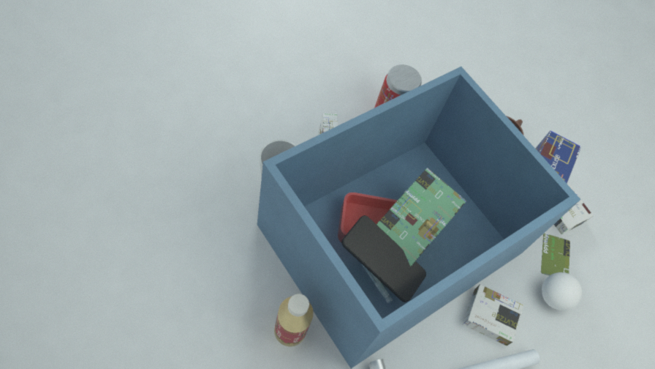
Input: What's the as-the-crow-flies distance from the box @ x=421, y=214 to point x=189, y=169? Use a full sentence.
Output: The Euclidean distance from the box @ x=421, y=214 to point x=189, y=169 measures 0.434m.
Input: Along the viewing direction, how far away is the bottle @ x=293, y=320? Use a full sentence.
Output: The bottle @ x=293, y=320 has a depth from the camera of 0.888m.
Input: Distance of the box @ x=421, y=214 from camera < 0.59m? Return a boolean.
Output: False
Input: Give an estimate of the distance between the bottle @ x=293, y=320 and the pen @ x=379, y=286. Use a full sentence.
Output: A string stretched from the bottle @ x=293, y=320 to the pen @ x=379, y=286 would measure 0.212m.
